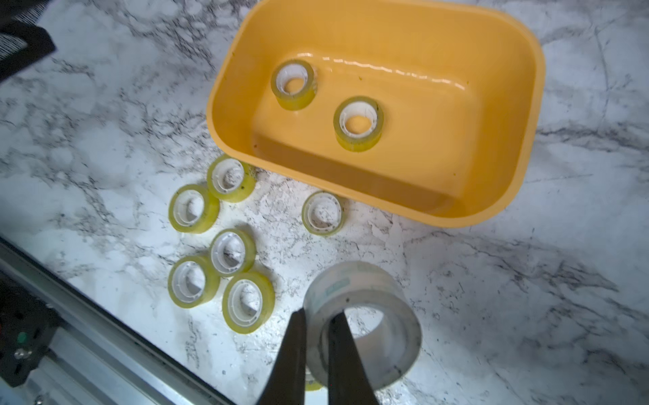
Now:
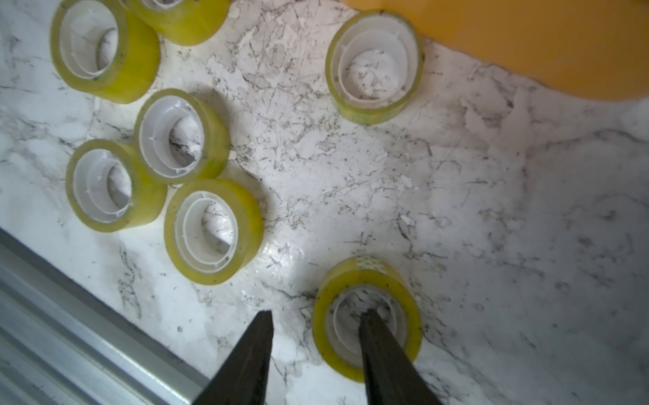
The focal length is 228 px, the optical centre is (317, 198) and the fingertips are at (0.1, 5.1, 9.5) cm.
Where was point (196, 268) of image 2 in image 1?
[238, 324]
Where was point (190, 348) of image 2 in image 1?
[230, 385]
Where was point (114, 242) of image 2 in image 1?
[185, 316]
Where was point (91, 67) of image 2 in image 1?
[185, 218]
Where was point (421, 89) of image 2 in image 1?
[350, 217]
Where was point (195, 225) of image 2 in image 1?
[237, 299]
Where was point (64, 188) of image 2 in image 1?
[159, 284]
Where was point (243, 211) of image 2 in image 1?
[265, 289]
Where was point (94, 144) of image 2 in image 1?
[186, 259]
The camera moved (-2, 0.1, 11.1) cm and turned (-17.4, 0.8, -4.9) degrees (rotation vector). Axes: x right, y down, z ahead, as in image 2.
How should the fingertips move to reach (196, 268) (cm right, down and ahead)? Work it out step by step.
Match in image 1: (238, 324)
Lens distortion: small
Corrected for the turn = (238, 324) rotated by (17.4, -0.8, 4.9) degrees = (236, 239)
Shift in x = 236 - 196 = 40 px
Pixels from centre = 236 - 317 = -81 px
Depth = (focal length · move right - pixels from centre · move ahead) / shift = (228 · (-2) - (-81) · 11.1) / 40 = (-456 - (-899.1)) / 40 = 443.1 / 40 = 11.1 cm
Right of the camera ≈ -5.9 cm
Down from the camera ≈ 3.2 cm
From the fingertips = (right, down, depth) - fingertips = (-5.9, 3.2, 11.1) - (0.1, 5.1, 9.5) = (-6.0, -1.9, 1.6) cm
If I closed now, would that point be between the fingertips? no
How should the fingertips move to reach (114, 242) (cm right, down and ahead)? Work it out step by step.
Match in image 1: (185, 316)
Lens distortion: small
Corrected for the turn = (185, 316) rotated by (17.4, -0.8, 4.9) degrees = (187, 228)
Shift in x = 187 - 114 = 73 px
Pixels from centre = 187 - 317 = -130 px
Depth = (focal length · move right - pixels from centre · move ahead) / shift = (228 · (-2) - (-130) · 11.1) / 73 = (-456 - (-1443)) / 73 = 987 / 73 = 13.5 cm
Right of the camera ≈ -12.1 cm
Down from the camera ≈ 2.4 cm
From the fingertips = (right, down, depth) - fingertips = (-12.1, 2.4, 13.5) - (0.1, 5.1, 9.5) = (-12.2, -2.7, 4.0) cm
If I closed now, would that point be between the fingertips? no
